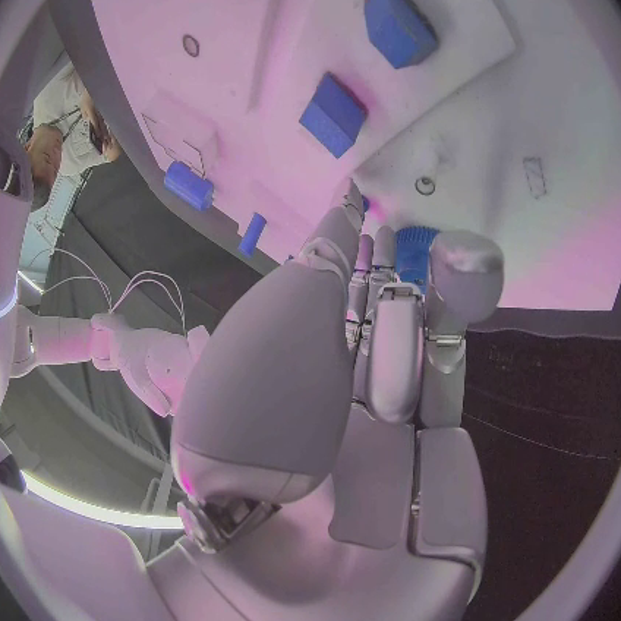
A grasp on the small blue block near [334, 116] requires a jaw opening of about 21 mm.
